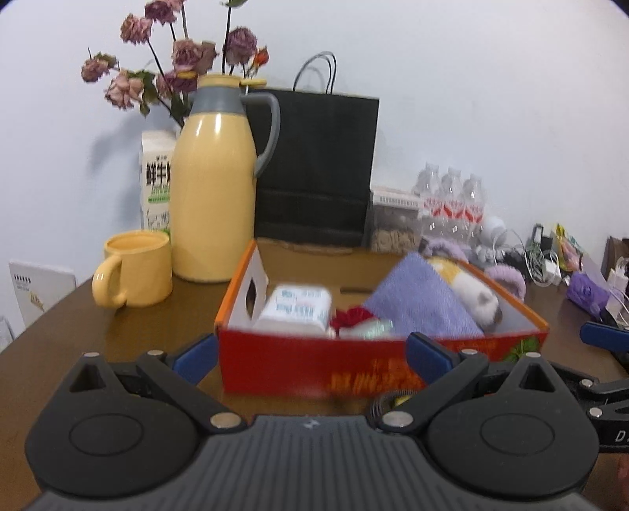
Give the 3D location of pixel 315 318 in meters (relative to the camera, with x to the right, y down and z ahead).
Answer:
(0.002, 0.049, 0.251)

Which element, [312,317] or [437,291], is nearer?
[312,317]

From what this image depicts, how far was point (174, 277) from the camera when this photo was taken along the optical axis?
418 mm

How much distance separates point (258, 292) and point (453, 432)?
312 mm

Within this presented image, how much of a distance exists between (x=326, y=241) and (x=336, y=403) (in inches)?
14.53

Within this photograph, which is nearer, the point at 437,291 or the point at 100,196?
the point at 437,291

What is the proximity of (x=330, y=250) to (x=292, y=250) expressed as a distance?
0.05 m

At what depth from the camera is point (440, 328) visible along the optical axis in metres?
0.27

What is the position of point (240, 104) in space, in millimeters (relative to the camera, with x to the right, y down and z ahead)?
(-105, -230, 375)

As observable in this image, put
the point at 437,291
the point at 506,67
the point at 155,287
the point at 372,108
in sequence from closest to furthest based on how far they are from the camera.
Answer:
the point at 437,291 < the point at 155,287 < the point at 372,108 < the point at 506,67

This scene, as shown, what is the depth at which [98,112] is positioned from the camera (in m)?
0.54

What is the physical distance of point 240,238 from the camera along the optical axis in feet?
1.40

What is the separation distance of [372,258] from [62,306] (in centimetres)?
44.8

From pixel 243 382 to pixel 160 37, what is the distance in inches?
29.90

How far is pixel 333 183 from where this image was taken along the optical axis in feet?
1.73

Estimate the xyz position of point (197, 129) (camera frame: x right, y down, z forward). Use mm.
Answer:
(-161, -184, 356)

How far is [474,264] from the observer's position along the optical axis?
645 millimetres

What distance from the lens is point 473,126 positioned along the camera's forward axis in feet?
1.92

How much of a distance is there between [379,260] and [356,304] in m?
0.07

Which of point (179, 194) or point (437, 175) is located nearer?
point (179, 194)

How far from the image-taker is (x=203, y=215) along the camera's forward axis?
38.4 centimetres

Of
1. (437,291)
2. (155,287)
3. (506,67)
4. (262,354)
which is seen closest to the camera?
(262,354)

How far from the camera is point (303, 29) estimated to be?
0.50 metres
